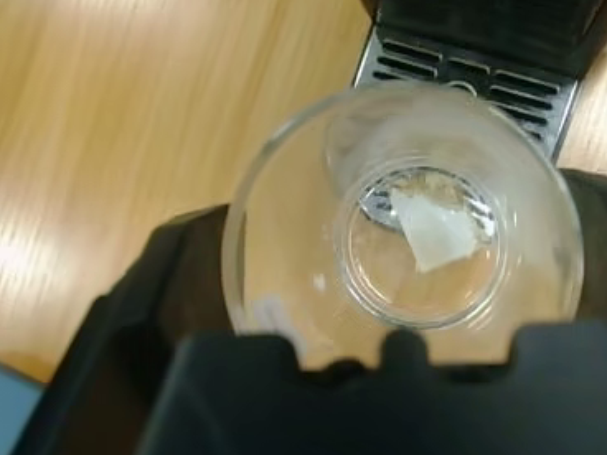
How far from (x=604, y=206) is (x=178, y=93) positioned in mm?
209

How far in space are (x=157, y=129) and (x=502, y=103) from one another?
0.163m

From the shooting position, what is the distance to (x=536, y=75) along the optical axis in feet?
0.561

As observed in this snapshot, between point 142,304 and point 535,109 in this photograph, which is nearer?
point 142,304

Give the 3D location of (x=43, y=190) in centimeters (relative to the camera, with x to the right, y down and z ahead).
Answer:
(-12.7, -1.8, 27.2)

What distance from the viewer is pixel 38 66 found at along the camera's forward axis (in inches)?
10.91

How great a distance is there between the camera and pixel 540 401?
4.6 centimetres

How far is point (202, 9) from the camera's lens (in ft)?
0.815

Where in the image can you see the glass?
(403, 234)

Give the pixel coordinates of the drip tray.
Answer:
(474, 86)

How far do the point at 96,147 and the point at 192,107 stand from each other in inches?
2.10

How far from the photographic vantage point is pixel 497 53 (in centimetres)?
17.1

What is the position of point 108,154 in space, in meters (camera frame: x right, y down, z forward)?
(-0.093, -0.036, 0.261)

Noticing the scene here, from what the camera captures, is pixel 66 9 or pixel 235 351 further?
pixel 66 9

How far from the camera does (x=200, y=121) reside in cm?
24.5

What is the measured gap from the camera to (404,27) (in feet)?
0.598

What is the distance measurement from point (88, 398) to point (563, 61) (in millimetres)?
164

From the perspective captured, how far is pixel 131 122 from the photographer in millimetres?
258

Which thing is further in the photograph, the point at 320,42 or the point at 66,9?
the point at 66,9
